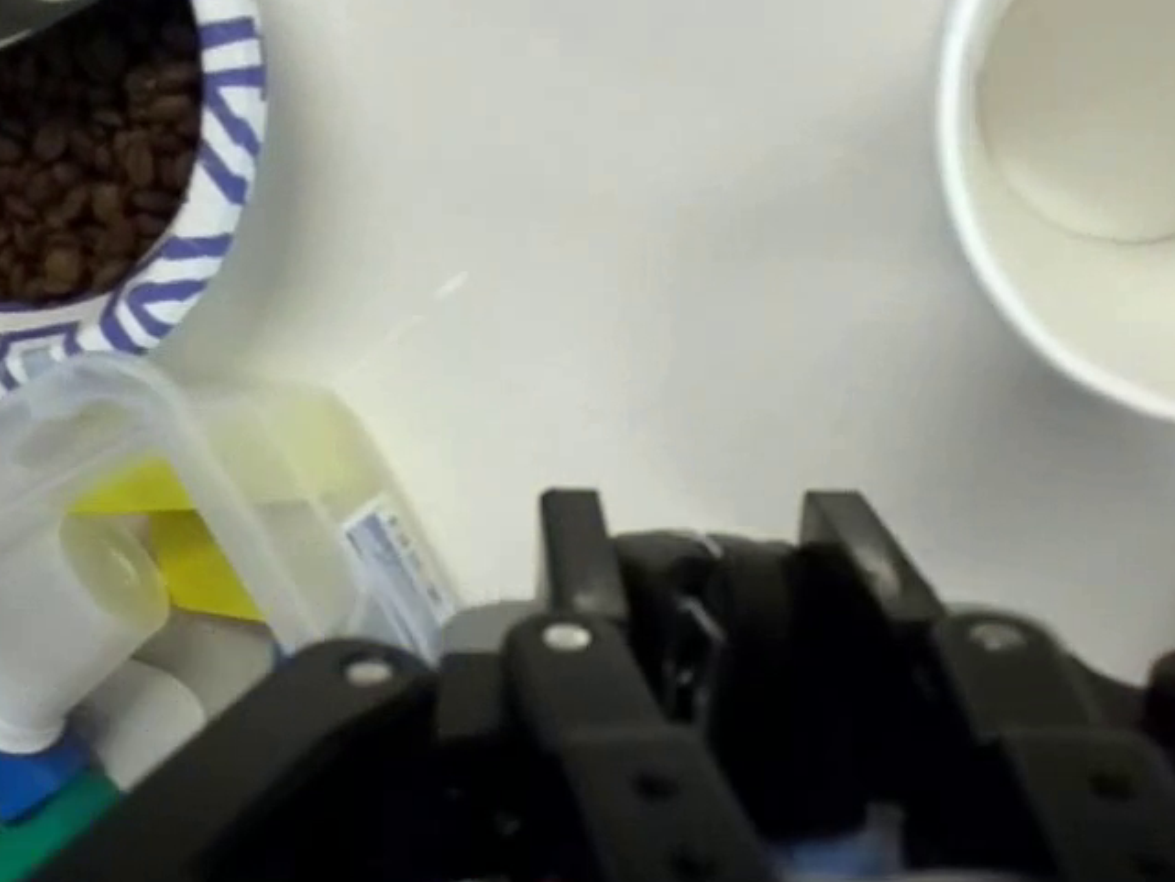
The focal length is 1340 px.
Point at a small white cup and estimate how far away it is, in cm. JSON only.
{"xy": [30, 628], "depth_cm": 32.5}
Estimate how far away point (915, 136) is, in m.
0.283
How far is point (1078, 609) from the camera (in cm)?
29.4
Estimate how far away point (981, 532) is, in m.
0.296
